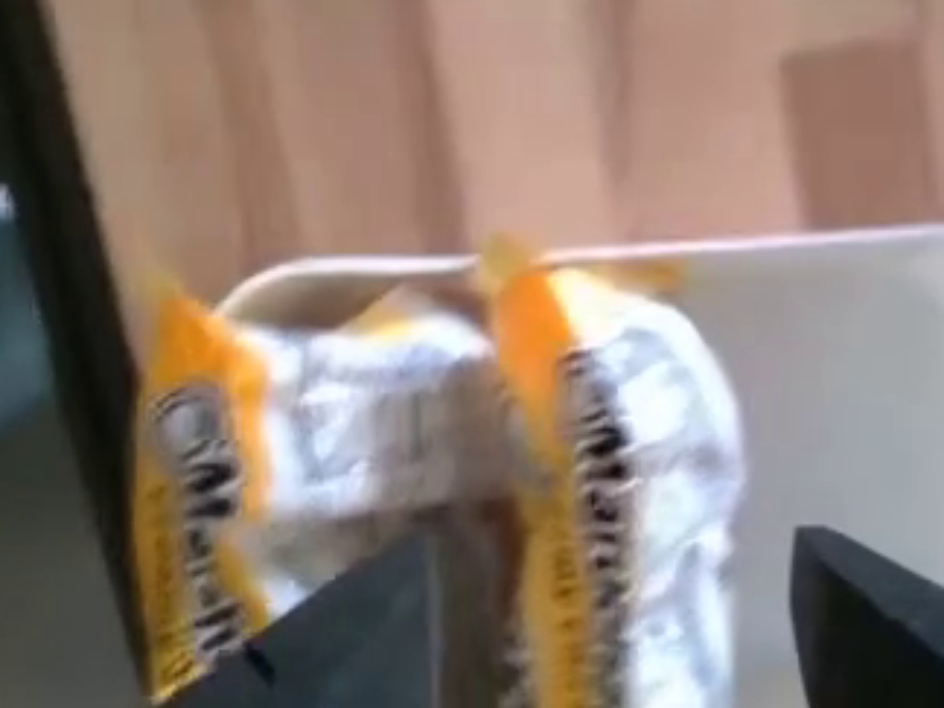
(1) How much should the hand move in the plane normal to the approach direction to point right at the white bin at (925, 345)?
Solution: Right by 0.097 meters, then down by 0.021 meters
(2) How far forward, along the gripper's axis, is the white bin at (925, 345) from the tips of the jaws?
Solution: 0.157 meters
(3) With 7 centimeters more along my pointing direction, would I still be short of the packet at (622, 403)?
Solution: Nope
